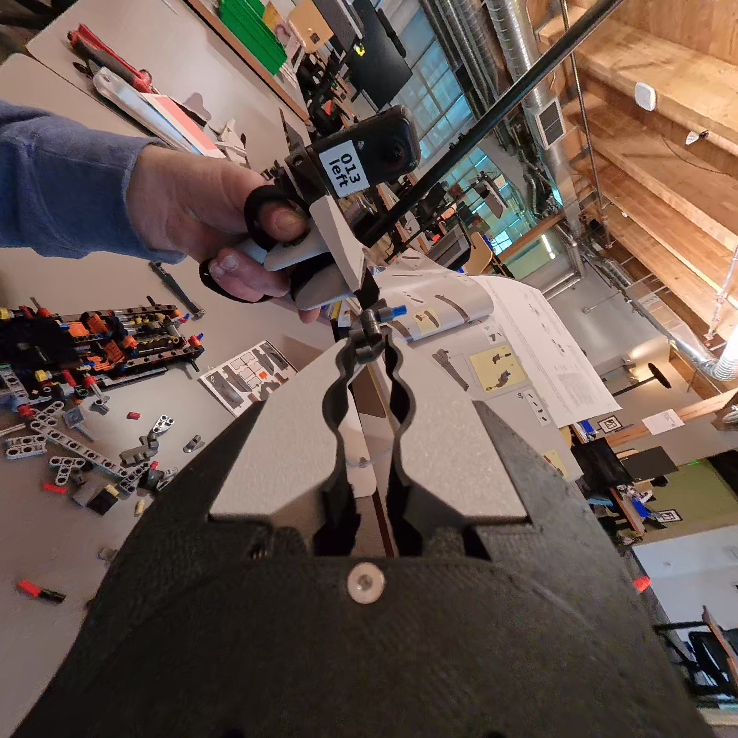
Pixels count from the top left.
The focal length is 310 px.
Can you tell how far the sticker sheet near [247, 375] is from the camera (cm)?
47.5

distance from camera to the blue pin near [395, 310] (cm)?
16.4

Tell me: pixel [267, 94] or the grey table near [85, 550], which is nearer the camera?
grey table near [85, 550]

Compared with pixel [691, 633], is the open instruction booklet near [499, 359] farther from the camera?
nope

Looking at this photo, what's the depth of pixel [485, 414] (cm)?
8.9

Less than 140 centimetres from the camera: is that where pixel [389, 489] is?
yep

